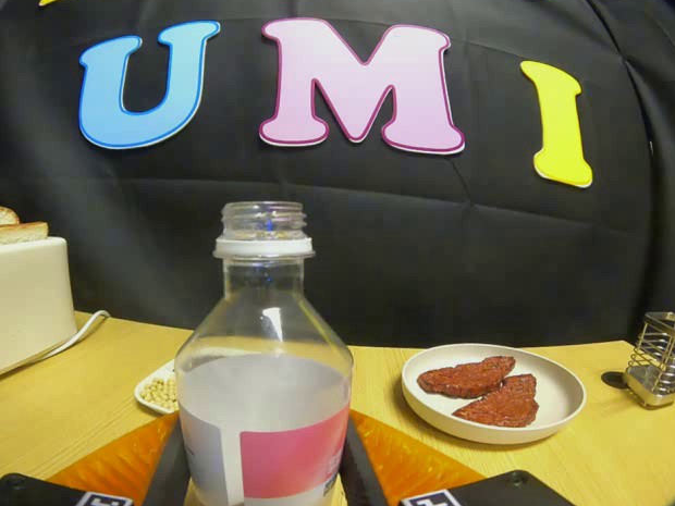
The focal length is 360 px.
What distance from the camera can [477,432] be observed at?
0.23m

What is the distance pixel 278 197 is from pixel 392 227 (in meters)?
0.18

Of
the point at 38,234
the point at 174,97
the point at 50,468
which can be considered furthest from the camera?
the point at 174,97

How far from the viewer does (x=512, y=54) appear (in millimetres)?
525

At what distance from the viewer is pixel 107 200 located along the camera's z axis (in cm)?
53.6

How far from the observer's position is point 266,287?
10.1 centimetres

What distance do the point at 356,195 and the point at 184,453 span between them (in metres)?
0.49

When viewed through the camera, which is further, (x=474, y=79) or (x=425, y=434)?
(x=474, y=79)

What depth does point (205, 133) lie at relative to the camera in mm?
528

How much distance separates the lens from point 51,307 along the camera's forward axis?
0.32 m

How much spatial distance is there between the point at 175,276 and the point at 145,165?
23.0 centimetres

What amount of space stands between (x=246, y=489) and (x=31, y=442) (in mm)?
222

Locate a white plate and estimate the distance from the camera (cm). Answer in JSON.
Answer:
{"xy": [551, 412], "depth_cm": 26.4}

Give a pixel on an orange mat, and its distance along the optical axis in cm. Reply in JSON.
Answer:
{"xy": [408, 460], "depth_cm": 9.7}

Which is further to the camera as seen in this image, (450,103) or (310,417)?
(450,103)

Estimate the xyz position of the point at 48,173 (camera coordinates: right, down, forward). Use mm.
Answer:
(-564, -196, 524)

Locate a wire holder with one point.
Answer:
[664,357]

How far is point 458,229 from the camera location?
556 millimetres

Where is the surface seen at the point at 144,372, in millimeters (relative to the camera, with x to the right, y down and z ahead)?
(-198, 145, 314)

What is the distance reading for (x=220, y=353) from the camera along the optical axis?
0.09 m
